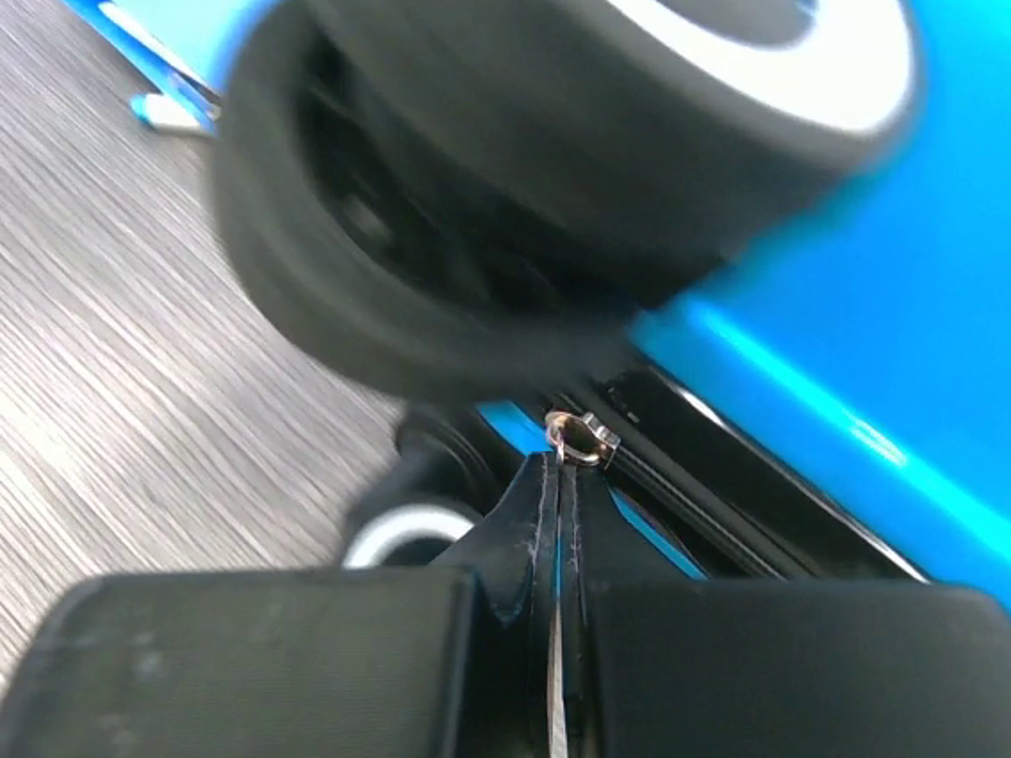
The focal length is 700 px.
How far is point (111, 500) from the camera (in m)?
0.220
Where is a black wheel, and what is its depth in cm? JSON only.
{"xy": [307, 279], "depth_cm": 6.7}
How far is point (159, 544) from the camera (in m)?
0.217
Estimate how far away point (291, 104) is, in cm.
6.6
